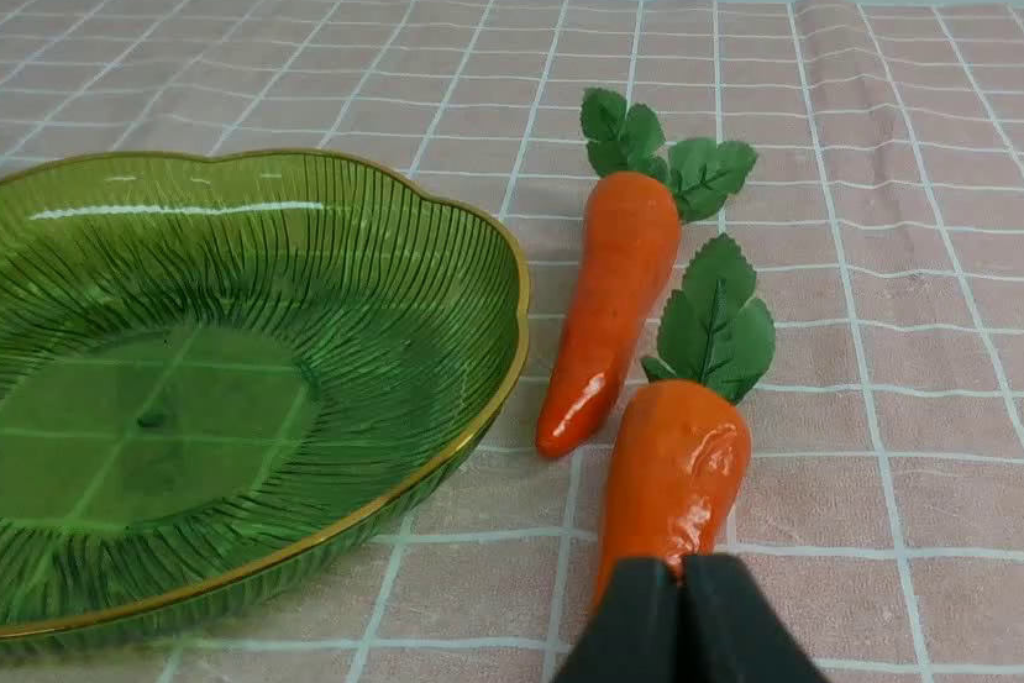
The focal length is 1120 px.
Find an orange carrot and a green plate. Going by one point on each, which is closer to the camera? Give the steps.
Orange carrot: pixel (681, 453), depth ~ 30.6 cm
Green plate: pixel (176, 351), depth ~ 39.9 cm
Compare the depths: 30.6 < 39.9
Closer: orange carrot
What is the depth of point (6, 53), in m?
0.620
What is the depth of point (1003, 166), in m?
0.536
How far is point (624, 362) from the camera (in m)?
0.380
